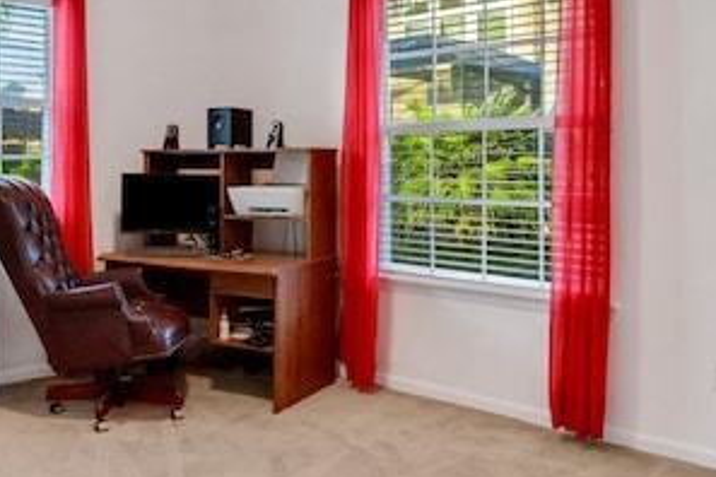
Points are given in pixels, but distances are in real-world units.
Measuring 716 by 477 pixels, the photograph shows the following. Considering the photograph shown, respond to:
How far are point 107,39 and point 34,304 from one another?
1.76m

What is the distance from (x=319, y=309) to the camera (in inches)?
164

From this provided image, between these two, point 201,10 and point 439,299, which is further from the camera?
point 201,10

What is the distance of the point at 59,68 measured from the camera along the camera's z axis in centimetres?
402

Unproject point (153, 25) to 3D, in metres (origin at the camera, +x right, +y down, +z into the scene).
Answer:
(-1.25, -1.31, 4.58)

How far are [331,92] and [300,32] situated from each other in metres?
0.43

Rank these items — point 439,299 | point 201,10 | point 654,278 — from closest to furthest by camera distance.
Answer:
point 654,278, point 439,299, point 201,10

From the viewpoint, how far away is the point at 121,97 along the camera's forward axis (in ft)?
14.6

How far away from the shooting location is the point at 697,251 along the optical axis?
3378mm

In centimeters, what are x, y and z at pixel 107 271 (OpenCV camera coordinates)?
(-136, 18, 415)

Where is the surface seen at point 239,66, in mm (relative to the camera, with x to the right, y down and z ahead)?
(-734, -1070, 4743)

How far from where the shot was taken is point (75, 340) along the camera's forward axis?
3374 mm

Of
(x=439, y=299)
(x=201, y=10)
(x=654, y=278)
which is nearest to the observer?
(x=654, y=278)

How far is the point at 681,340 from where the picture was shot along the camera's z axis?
345cm

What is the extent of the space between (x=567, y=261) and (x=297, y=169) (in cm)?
157

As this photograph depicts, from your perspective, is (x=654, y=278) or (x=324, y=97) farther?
(x=324, y=97)

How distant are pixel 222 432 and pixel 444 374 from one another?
46.9 inches

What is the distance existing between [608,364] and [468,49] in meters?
1.56

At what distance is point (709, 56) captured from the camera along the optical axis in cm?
326

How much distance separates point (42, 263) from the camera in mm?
3503

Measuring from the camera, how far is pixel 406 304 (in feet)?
13.8

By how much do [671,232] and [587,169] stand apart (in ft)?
1.30
